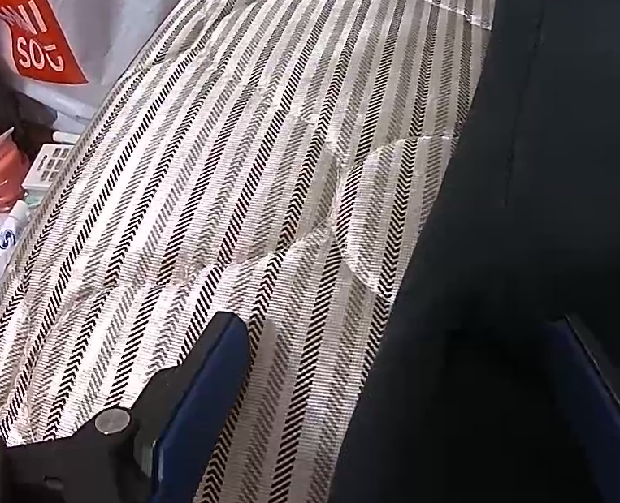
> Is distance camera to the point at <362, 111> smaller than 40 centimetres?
Yes
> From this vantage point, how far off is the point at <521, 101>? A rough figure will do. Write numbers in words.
Fourteen centimetres
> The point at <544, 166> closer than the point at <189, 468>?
No
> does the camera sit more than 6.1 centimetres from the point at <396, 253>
Yes
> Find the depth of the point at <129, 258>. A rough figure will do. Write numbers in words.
Fourteen centimetres
